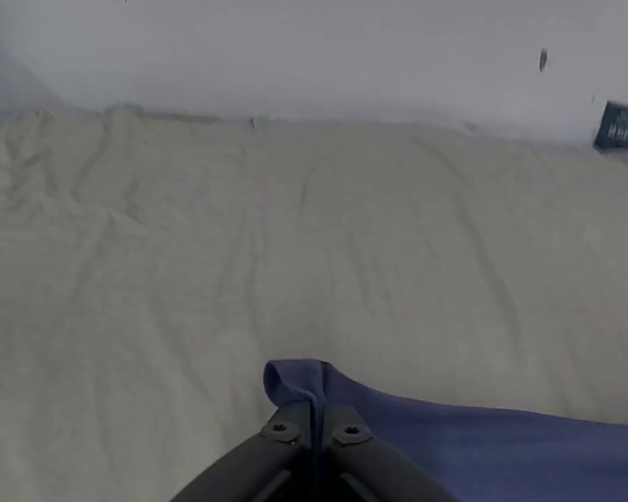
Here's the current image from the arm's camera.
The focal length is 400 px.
<question>Which is the more faraway one, pixel column 30, row 57 or pixel column 538, row 333?</question>
<answer>pixel column 30, row 57</answer>
<question>I'd like the distance from the camera to pixel column 326, row 254. Measure in millimeters.</question>
<answer>approx. 457 mm</answer>
<question>Which of pixel column 260, row 288 and pixel column 145, row 159 is at the greater distance from the camera?</question>
<answer>pixel column 145, row 159</answer>
